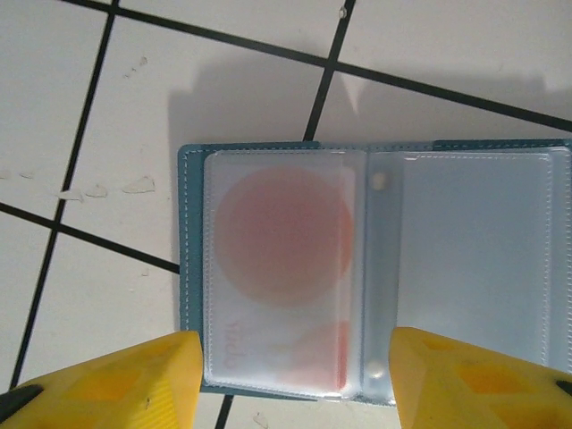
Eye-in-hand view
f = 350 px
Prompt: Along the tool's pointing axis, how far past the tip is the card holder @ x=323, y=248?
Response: 2 inches

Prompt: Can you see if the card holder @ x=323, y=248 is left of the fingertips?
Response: no

